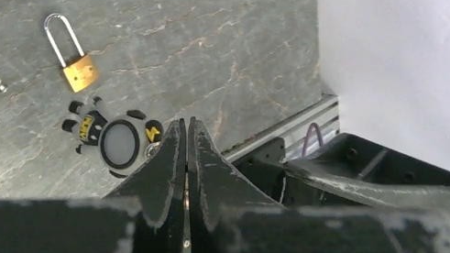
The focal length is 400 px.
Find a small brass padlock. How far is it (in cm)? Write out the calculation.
Location: (80, 72)
Endpoints: (49, 14), (88, 85)
Span in pixels = √((88 - 49)² + (85 - 14)²) = 81 px
Physical span ≈ 7.3 cm
Depth = focal length · physical span / span in pixels = 400 · 7.3 / 81 = 36.0 cm
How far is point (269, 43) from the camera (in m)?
0.605
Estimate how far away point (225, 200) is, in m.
0.079
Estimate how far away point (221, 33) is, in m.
0.524
